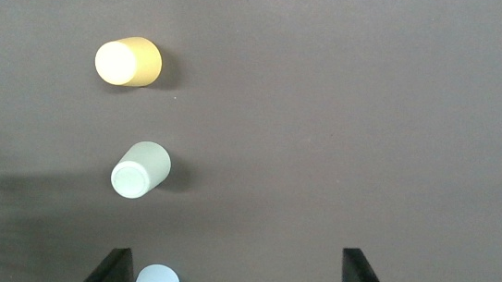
Question: More than 0.2 m wide: is that true of the yellow cup?
Answer: No

Question: Distance of the yellow cup from the lens? No need to be exact.
Answer: 0.47 m

